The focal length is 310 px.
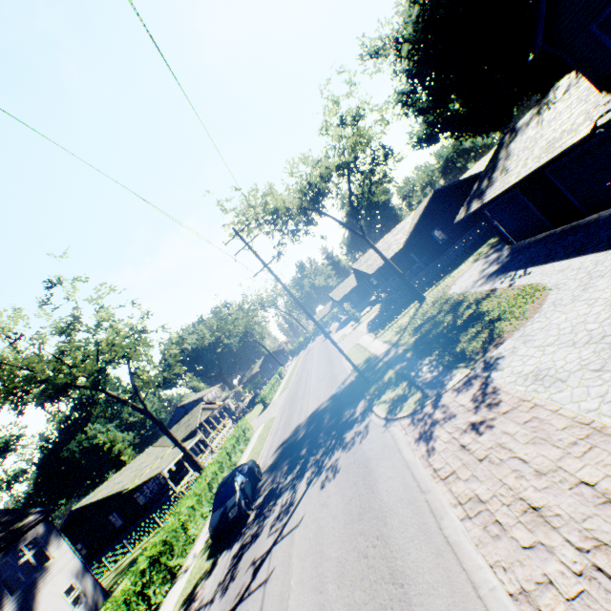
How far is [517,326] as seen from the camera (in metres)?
10.8

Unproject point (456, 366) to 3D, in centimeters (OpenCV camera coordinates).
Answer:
(564, 226, 1139)

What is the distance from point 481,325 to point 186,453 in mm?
26643

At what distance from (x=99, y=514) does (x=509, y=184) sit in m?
46.6

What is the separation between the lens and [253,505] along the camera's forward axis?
15.1m

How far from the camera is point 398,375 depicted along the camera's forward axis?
15.0 metres

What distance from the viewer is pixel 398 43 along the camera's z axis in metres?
34.0

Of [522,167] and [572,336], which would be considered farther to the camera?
[522,167]

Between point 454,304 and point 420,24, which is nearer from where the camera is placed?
point 454,304

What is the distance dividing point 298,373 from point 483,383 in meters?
40.9

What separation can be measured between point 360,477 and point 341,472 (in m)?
1.45

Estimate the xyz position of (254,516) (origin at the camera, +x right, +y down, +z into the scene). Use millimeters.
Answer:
(-2322, 9572, 13891)

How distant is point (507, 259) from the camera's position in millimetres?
18141

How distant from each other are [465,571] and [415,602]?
107 cm

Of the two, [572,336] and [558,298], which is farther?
[558,298]

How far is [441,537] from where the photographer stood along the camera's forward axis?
6.03 m

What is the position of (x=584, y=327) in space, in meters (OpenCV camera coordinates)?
(7.42, 0.60, 8.12)

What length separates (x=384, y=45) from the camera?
35219 mm

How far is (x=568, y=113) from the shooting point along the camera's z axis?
12984 millimetres

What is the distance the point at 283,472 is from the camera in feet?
52.2

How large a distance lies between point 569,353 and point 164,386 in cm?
3177

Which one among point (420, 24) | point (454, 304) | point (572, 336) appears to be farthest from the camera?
point (420, 24)

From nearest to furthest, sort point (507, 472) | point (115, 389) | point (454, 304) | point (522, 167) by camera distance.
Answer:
point (507, 472), point (522, 167), point (454, 304), point (115, 389)
